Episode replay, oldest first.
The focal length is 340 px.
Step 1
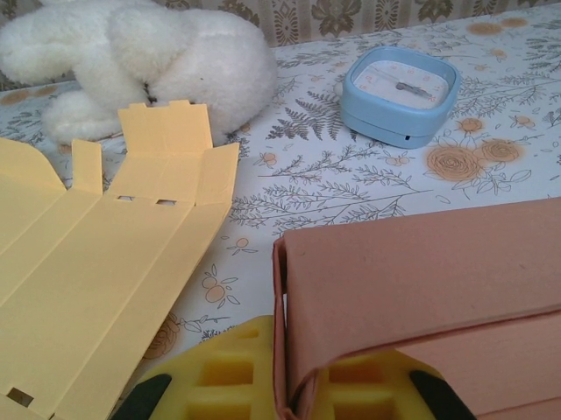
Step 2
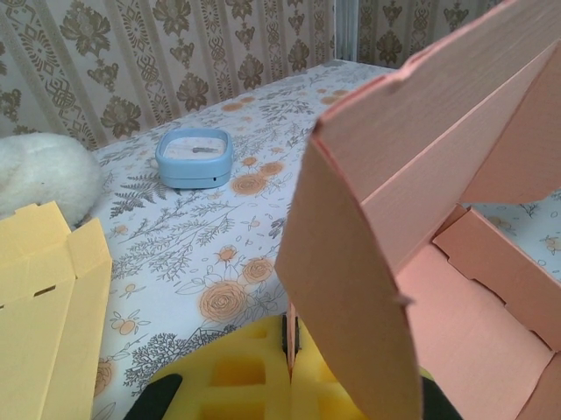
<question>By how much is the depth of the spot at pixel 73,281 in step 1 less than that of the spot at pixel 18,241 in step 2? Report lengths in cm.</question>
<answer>7.9</answer>
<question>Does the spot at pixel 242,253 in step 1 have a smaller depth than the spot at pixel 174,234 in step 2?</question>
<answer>yep</answer>
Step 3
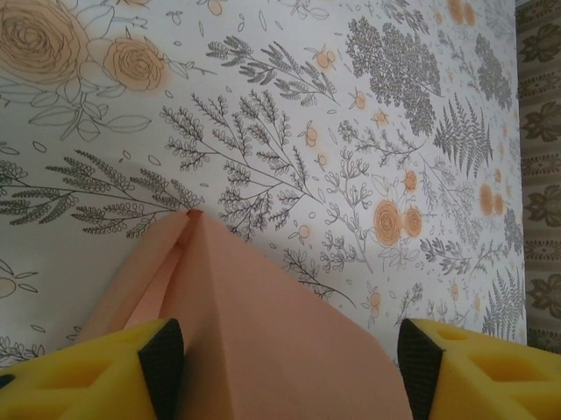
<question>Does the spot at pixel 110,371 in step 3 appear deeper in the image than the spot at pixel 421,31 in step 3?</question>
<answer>nope</answer>
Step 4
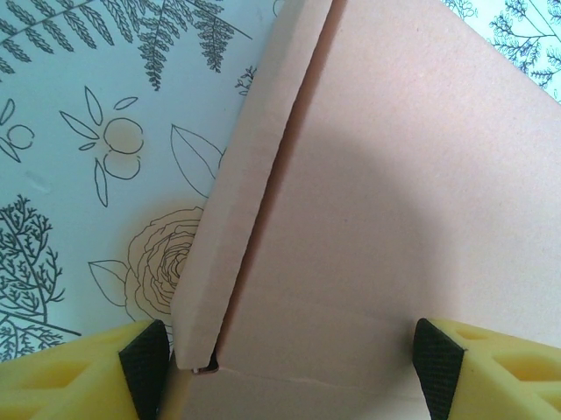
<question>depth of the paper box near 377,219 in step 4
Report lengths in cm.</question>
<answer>8.5</answer>
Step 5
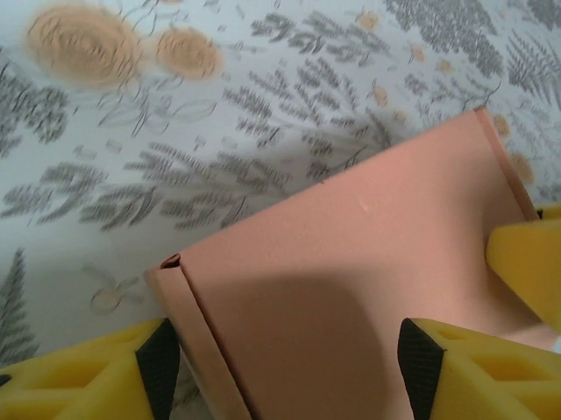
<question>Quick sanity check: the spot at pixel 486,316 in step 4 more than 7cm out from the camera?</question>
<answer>yep</answer>
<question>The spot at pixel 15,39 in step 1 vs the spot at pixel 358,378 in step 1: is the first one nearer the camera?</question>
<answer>nope</answer>
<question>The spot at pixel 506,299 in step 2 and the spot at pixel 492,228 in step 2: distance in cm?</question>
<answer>4.8</answer>
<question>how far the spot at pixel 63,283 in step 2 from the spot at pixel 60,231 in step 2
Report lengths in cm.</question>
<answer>5.2</answer>
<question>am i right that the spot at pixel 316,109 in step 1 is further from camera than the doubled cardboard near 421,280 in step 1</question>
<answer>yep</answer>
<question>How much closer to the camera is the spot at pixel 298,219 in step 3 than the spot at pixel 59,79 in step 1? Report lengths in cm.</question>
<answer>23.9</answer>
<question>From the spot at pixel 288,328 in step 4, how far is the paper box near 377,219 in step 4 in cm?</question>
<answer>3.4</answer>
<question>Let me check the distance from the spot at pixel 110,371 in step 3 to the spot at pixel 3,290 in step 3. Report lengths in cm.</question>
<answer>10.0</answer>
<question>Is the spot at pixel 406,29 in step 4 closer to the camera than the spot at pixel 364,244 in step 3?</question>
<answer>yep</answer>
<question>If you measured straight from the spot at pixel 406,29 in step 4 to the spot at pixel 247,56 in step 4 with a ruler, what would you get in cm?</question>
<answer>5.0</answer>
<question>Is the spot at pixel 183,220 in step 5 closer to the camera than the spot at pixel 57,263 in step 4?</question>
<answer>nope</answer>
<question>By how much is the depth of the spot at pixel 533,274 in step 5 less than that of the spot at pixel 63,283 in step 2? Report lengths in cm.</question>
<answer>18.6</answer>
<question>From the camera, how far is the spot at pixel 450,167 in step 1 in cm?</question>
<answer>27.3</answer>
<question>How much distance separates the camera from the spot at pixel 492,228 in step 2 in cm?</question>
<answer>19.8</answer>
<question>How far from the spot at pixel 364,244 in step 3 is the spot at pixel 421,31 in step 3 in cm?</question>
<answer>24.3</answer>
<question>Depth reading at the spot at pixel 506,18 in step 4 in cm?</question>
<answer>15.7</answer>
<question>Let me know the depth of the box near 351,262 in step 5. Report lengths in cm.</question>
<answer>10.1</answer>
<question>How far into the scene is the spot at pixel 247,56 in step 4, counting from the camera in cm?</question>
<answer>11.0</answer>
